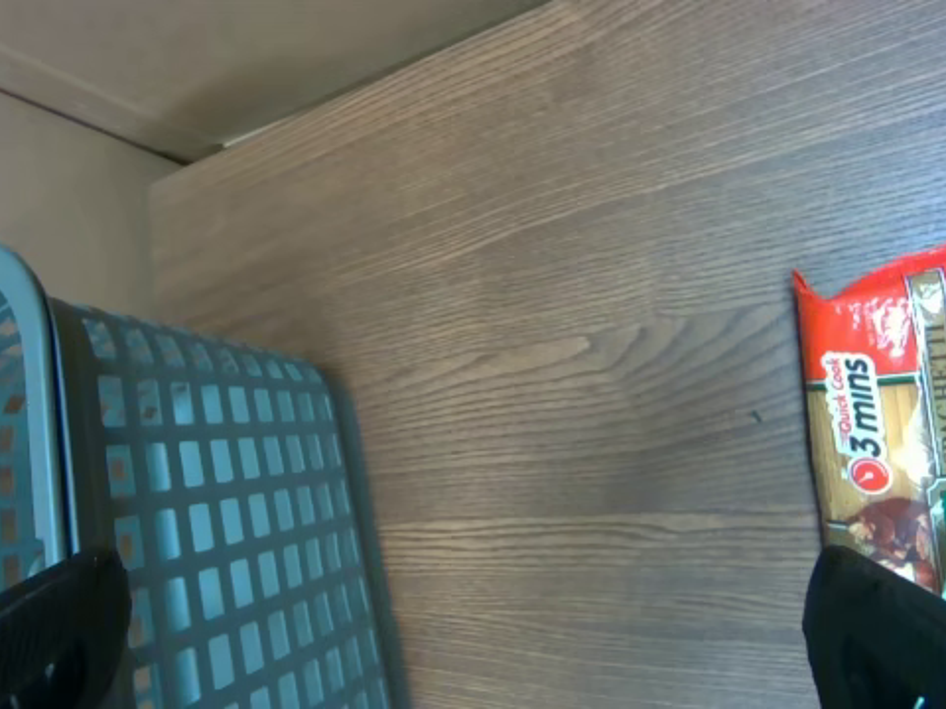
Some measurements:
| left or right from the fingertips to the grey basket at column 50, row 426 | Left. |
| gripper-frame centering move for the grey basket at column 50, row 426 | Left: 18.0 centimeters, then down: 8.2 centimeters. |
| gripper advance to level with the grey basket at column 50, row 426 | 17.1 centimeters. |
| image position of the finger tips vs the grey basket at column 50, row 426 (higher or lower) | Lower. |
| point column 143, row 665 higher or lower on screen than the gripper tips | Lower. |
